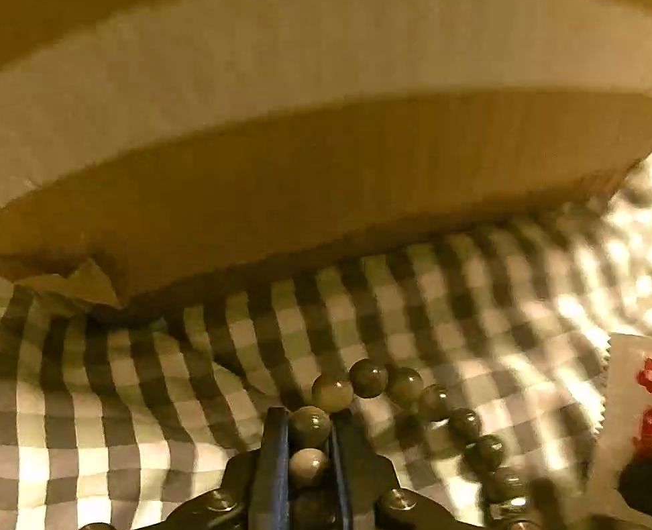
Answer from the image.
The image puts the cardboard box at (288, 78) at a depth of eighty-three millimetres.
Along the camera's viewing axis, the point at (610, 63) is one hundred millimetres out.
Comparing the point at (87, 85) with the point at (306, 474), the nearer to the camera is the point at (87, 85).
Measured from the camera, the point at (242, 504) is seventy-two millimetres away.
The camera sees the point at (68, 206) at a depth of eighty-eight millimetres.
